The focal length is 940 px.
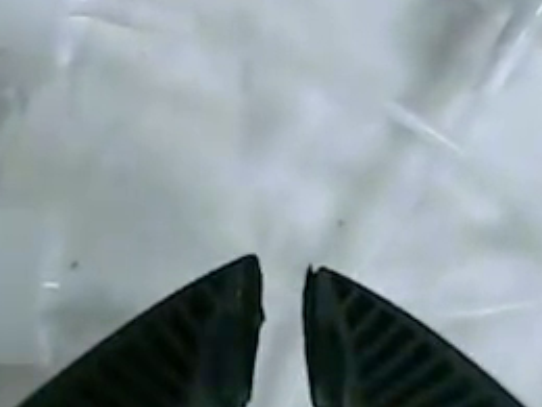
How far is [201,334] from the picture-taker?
11.7 centimetres

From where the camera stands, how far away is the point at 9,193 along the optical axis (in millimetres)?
157

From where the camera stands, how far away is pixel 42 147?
0.159 metres

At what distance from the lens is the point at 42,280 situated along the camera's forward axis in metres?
0.141

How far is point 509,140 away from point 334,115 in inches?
1.27

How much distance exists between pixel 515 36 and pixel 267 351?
6.7 cm

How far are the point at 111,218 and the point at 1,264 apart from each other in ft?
0.079

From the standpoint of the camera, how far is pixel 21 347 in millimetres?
142

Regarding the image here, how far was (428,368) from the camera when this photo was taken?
4.28 inches

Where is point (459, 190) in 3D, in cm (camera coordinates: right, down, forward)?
(3.3, -0.2, 16.4)

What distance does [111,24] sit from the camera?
15.0 cm

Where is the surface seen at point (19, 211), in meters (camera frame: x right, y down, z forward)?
(-0.040, 0.001, 0.153)

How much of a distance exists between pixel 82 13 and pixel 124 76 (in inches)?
0.49

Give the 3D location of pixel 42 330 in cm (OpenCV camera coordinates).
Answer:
(-3.4, 1.9, 14.3)

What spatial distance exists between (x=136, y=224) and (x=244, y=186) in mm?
19

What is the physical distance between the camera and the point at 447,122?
16.4 centimetres

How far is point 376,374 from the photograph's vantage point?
108 millimetres
